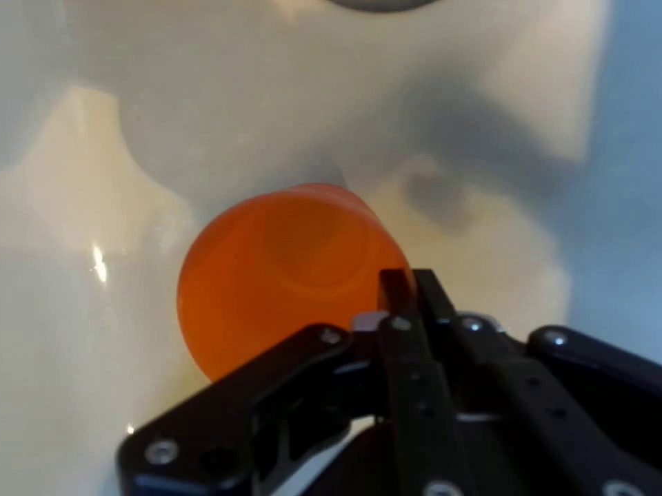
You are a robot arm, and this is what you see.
viewer distance to pixel (607, 235) (inches) = 9.8
pixel (161, 295) to pixel (143, 287) dist (inches) = 0.4
distance from camera to pixel (143, 287) (inches) = 11.2
pixel (626, 217) distance from lens (inches) = 9.6
which nearer pixel (365, 474) or pixel (56, 206) = pixel (365, 474)
estimated depth of pixel (161, 295) (inches) = 11.3
